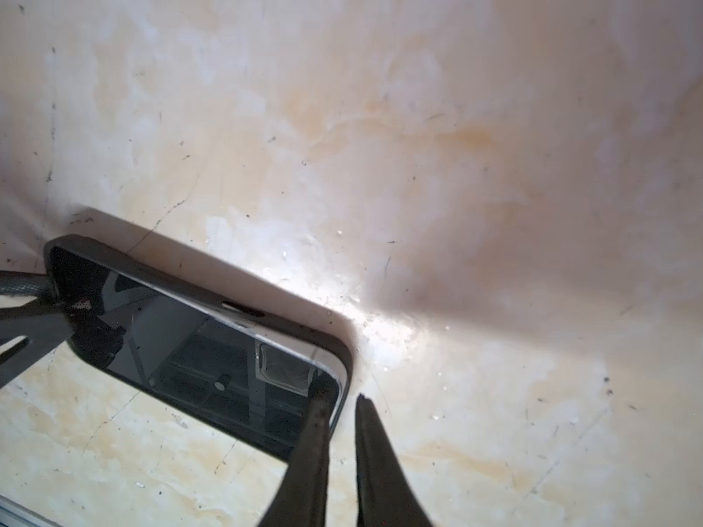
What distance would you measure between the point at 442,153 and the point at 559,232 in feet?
0.15

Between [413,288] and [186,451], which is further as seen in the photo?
[186,451]

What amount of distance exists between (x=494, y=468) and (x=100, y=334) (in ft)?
0.68

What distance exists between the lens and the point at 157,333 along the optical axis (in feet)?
0.48

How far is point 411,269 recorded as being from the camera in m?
0.11

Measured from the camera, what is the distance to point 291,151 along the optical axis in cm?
10.8

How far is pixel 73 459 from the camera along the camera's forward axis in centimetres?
21.4

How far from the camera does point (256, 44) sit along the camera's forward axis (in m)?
0.10

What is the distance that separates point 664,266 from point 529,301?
3.9cm

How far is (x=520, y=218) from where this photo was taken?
0.10 metres

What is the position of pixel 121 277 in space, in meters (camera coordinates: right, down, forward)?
(-0.108, 0.006, 0.135)

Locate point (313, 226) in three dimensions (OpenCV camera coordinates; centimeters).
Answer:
(-1.5, -1.4, 11.6)

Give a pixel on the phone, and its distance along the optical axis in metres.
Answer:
(196, 337), 0.142 metres

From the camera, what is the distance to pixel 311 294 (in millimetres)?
126

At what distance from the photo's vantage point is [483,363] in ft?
0.40

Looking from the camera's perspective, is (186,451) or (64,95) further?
(186,451)

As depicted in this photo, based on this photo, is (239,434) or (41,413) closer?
(239,434)
